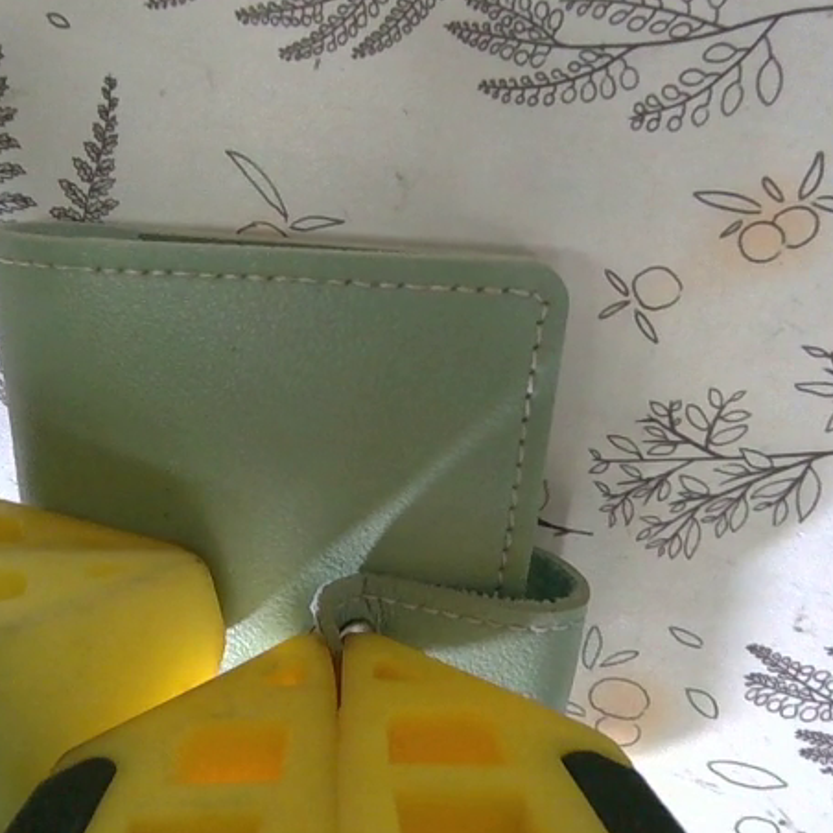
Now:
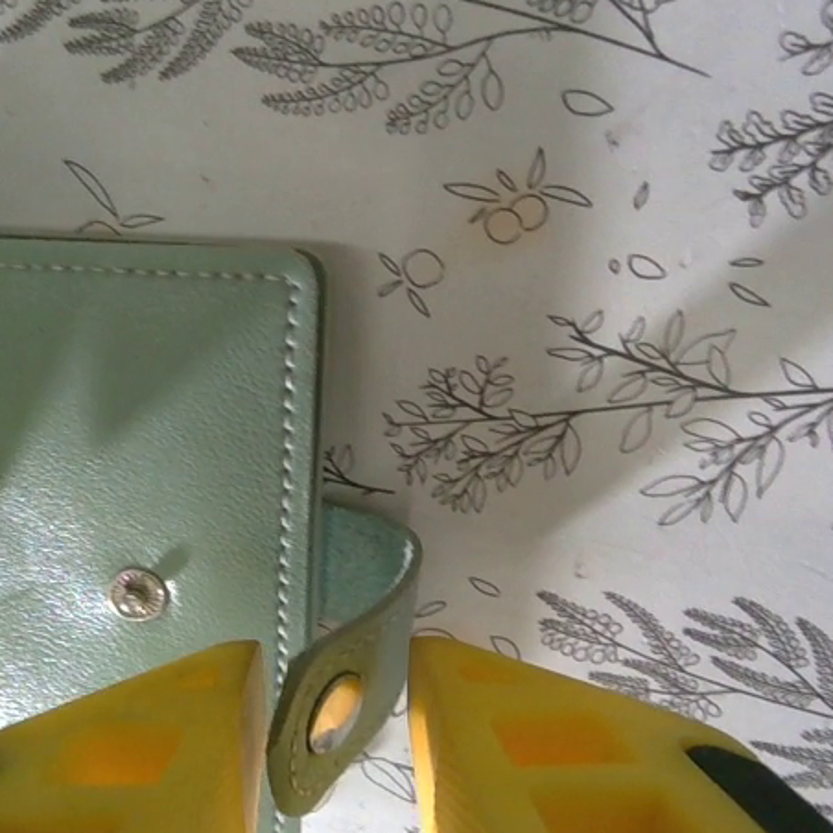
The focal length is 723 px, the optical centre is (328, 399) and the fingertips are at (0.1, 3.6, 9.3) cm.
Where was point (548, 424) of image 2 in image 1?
[785, 466]
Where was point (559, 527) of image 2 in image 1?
[782, 578]
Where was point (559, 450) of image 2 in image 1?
[794, 494]
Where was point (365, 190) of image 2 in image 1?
[595, 197]
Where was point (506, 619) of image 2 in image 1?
[706, 672]
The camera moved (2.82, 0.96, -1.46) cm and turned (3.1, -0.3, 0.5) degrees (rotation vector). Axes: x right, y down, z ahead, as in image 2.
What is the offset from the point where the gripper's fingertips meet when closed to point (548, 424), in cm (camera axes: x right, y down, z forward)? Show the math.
In image 1: (785, 466)
Lens distortion: small
With the camera's turn undone = (785, 466) rotated by (-3.1, 0.3, -0.5) degrees = (794, 502)
Disparity in x = 794 - 548 = 246 px
Pixels from centre = 794 - 328 = 466 px
Depth = (focal length × move right - pixels from centre × move ahead) / disparity = (723 × 2.82 - 466 × (-1.46)) / 246 = (2038.86 - (-680.36)) / 246 = 2719.22 / 246 = 11.1 cm
Right of the camera = (x - centre x) × depth / focal length = (548 - 328) × 11.1 / 723 = 3.4 cm
Down from the camera = (y - centre y) × depth / focal length = (424 - 399) × 11.1 / 723 = 0.4 cm
From the fingertips = (right, down, depth) - fingertips = (3.4, 0.4, 11.1) - (0.1, 3.6, 9.3) = (3.3, -3.2, 1.8) cm
If I closed now, would that point be between the fingertips? no
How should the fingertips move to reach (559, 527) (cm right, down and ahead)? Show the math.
In image 1: (782, 578)
Lens distortion: small
With the camera's turn undone = (782, 578) rotated by (-3.1, 0.3, -0.5) degrees = (796, 617)
Disparity in x = 796 - 559 = 237 px
Pixels from centre = 796 - 328 = 468 px
Depth = (focal length × move right - pixels from centre × move ahead) / disparity = (723 × 2.82 - 468 × (-1.46)) / 237 = (2038.86 - (-683.28)) / 237 = 2722.14 / 237 = 11.5 cm
Right of the camera = (x - centre x) × depth / focal length = (559 - 328) × 11.5 / 723 = 3.7 cm
Down from the camera = (y - centre y) × depth / focal length = (527 - 399) × 11.5 / 723 = 2.0 cm
From the fingertips = (right, down, depth) - fingertips = (3.7, 2.0, 11.5) - (0.1, 3.6, 9.3) = (3.6, -1.6, 2.2) cm
If I closed now, would that point be between the fingertips? no
